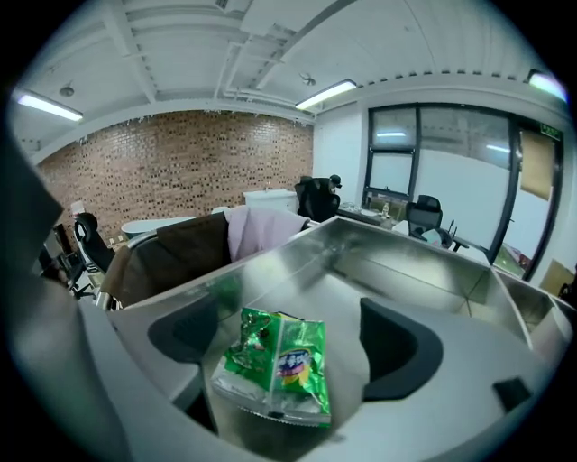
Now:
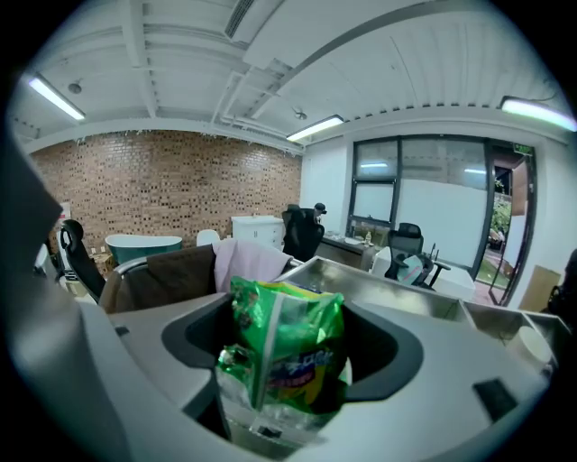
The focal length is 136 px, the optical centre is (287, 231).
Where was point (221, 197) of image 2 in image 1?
[231, 173]
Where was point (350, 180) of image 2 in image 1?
[366, 149]
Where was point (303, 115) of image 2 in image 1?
[312, 80]
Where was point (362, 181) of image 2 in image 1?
[379, 151]
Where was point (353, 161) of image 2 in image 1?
[369, 130]
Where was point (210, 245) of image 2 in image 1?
[222, 213]
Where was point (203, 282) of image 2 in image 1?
[217, 252]
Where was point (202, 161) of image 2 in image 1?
[209, 138]
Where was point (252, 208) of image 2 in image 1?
[264, 183]
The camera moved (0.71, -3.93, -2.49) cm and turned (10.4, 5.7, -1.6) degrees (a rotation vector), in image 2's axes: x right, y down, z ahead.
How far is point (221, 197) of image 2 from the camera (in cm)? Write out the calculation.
Same point in image 1: (231, 173)
Lens distortion: small
Without the rotation = (231, 173) rotated by (-10.4, -5.7, 1.6) degrees = (220, 197)
Shift in x = 220 − 221 = -1 px, too small to triangulate
Depth ≈ 266.5 cm
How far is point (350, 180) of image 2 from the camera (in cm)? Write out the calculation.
Same point in image 1: (366, 149)
Lens distortion: too large to triangulate
Depth ≈ 263.2 cm
